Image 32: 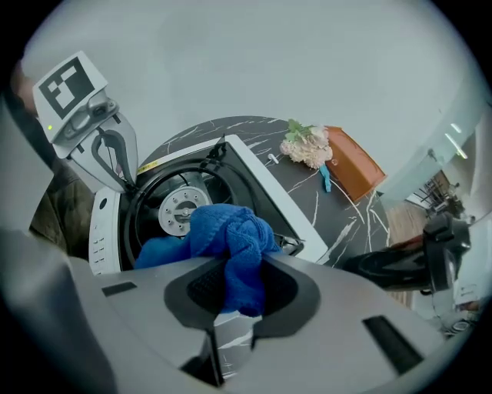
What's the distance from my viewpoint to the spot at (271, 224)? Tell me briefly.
The camera is 13 cm from the spot at (271, 224).
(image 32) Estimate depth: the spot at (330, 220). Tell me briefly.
I'd estimate 22 cm.
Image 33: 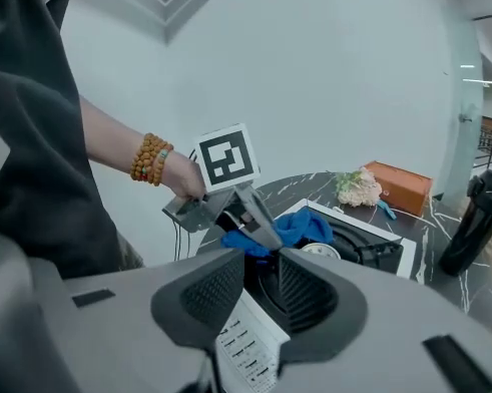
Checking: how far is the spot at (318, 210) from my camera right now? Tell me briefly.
31 cm or so.
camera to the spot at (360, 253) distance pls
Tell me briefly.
Looks like 19 cm.
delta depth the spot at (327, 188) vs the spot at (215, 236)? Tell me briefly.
The spot at (327, 188) is farther by 11 cm.
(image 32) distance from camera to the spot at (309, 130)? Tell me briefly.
Around 25 cm.
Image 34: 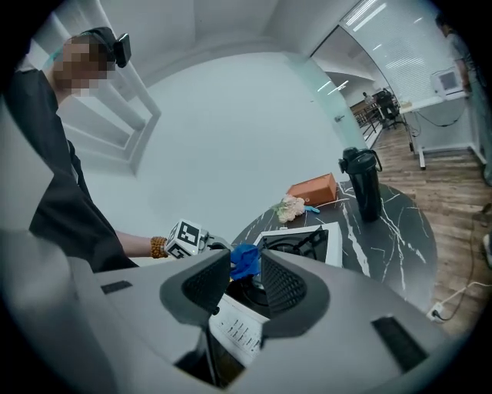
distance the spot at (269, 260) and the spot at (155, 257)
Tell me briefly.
They're about 35 cm apart.
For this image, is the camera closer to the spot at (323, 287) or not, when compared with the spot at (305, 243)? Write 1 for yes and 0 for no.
1
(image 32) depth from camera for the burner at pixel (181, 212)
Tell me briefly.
Roughly 14 cm.
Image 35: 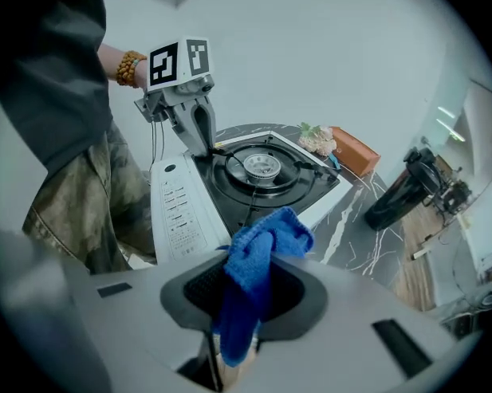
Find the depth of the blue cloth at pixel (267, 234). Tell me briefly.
It's about 10 cm away.
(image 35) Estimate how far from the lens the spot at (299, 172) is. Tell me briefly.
Close to 20 cm.
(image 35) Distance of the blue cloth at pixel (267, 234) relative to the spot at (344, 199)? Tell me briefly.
Looks like 30 cm.
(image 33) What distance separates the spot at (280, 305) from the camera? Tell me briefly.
17 cm from the camera.
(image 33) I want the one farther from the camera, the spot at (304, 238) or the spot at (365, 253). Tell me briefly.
The spot at (304, 238), it's more distant.
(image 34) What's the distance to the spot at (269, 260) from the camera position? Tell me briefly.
The spot at (269, 260) sits about 9 cm away.
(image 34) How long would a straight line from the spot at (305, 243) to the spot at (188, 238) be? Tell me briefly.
Approximately 27 cm.
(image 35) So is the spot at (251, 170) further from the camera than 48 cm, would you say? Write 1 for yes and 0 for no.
0
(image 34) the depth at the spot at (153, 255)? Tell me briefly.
Its depth is about 26 cm.
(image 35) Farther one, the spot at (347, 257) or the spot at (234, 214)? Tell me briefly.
The spot at (347, 257) is further.
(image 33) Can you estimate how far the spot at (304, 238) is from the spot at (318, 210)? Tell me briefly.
Looks like 9 cm.
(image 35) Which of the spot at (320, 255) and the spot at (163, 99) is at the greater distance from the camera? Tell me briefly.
I'd go with the spot at (320, 255).
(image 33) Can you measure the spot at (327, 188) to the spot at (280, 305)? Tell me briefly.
It comes to 48 cm.
